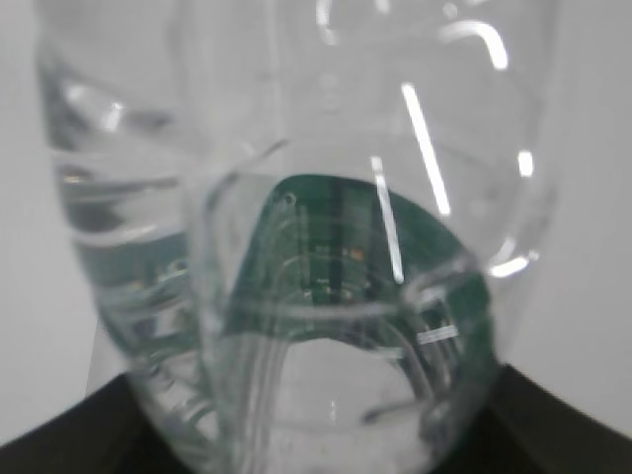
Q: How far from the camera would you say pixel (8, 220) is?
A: Maybe 34.6 cm.
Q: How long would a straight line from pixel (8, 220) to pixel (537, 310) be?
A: roughly 35.1 cm
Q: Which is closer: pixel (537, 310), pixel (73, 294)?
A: Pixel (537, 310) is in front.
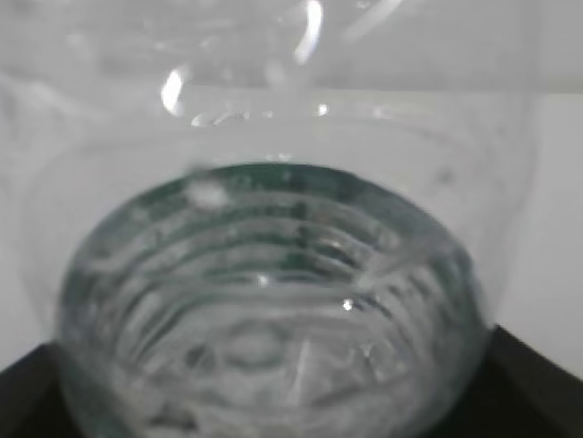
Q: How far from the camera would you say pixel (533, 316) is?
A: Maybe 16.4 cm.
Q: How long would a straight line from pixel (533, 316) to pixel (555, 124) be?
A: roughly 14.1 cm
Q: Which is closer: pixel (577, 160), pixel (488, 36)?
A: Pixel (577, 160) is in front.
